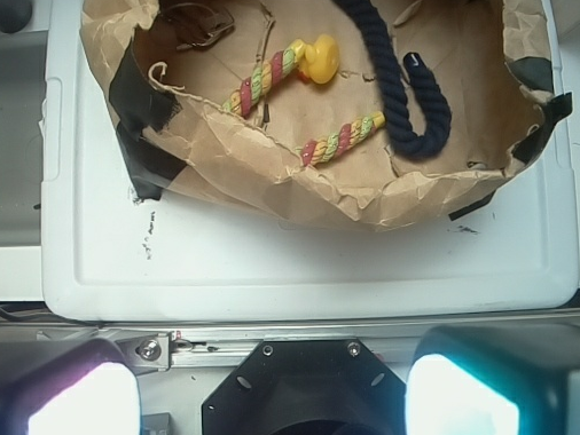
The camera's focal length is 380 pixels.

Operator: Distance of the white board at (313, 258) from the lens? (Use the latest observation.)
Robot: ~11.2 in
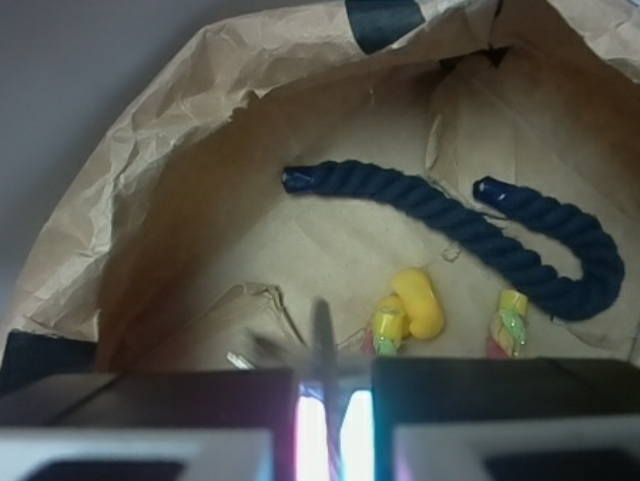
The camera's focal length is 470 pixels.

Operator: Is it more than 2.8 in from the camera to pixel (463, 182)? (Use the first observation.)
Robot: yes
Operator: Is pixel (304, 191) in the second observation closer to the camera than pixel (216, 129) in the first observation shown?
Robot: no
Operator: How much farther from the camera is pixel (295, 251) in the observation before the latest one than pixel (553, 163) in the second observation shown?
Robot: 2.1 in
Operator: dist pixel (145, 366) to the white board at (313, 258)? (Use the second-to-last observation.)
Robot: ~5.9 in
